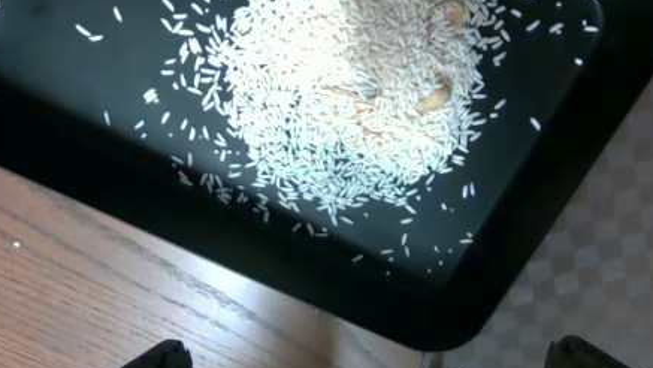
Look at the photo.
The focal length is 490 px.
Tell me the distance between the spot at pixel (x=435, y=97) and the spot at pixel (x=148, y=307). Measure in centimetres.
Answer: 18.7
Please compute the straight-line distance between the spot at pixel (x=215, y=228) and the spot at pixel (x=260, y=232). Measure in centimetres.
Answer: 2.2
What's the range from the camera to the spot at pixel (x=435, y=97)? Measure in centimetres.
Answer: 22.4
How far back from the lens is the spot at pixel (x=260, y=232)? Measure in centimetres.
Answer: 24.7
depth of the spot at pixel (x=148, y=307)
Measure in centimetres.
Answer: 27.0
